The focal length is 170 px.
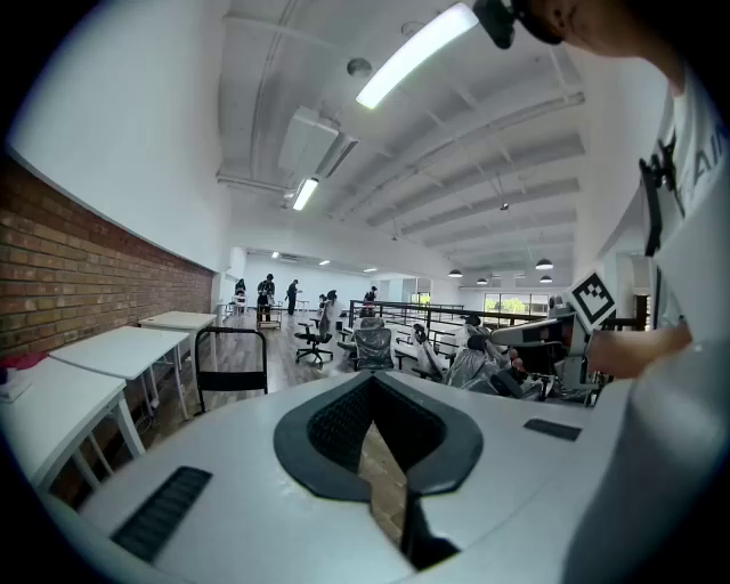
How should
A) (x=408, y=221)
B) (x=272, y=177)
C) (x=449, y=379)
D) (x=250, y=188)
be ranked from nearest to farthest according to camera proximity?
(x=449, y=379), (x=250, y=188), (x=272, y=177), (x=408, y=221)

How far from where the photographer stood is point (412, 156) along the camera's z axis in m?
2.336

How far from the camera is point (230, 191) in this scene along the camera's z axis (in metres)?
2.706

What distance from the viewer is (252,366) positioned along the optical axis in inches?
81.00

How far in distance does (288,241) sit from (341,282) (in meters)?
2.408

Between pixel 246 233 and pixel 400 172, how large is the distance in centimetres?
370.5

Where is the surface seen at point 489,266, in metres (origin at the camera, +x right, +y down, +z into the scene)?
(4.655, -0.902, 5.733)

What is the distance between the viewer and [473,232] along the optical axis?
4.883 m

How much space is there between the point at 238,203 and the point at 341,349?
4194 millimetres

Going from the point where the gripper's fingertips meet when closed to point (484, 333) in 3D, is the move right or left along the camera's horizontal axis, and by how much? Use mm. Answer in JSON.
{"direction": "right", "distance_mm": 1270}

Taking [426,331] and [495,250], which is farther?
[495,250]

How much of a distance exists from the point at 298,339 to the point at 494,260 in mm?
6969

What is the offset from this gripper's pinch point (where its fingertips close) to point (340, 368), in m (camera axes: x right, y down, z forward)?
(-0.424, 1.152, 2.349)

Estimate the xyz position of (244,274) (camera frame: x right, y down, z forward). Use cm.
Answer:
(-442.5, -56.1, 539.5)

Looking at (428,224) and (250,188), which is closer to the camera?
(250,188)

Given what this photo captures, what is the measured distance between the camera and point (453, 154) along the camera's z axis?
2.311 meters

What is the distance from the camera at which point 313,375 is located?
2139 millimetres

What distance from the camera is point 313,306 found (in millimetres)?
5690

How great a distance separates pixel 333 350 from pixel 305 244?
2809 millimetres

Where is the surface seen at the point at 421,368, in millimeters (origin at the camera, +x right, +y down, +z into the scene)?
(577, 854, 1712)

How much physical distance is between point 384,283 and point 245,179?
4.877 m

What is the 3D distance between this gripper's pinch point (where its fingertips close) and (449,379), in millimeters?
1757

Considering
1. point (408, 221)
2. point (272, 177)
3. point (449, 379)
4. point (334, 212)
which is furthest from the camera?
point (408, 221)

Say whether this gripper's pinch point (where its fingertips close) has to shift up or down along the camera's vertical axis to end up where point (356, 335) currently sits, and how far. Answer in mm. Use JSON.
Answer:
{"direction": "down", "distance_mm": 574}

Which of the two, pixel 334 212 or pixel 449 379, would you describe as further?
pixel 334 212

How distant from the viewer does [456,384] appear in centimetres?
131.0

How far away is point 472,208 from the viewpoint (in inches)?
150.38
